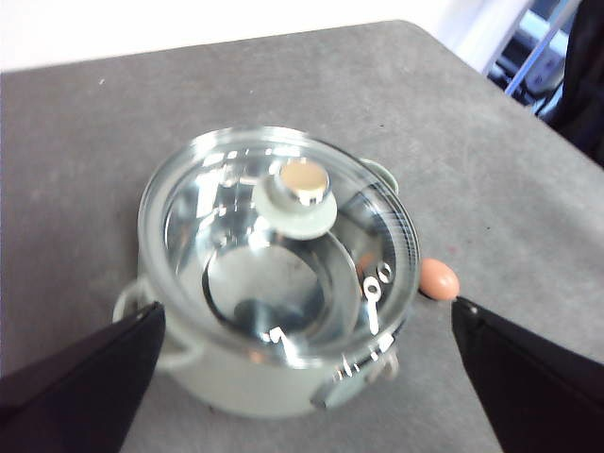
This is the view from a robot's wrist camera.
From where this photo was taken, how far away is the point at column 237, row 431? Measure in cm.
38.6
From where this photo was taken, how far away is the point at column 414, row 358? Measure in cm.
47.6
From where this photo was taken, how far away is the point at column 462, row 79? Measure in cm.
92.1
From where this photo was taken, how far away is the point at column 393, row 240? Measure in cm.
40.9
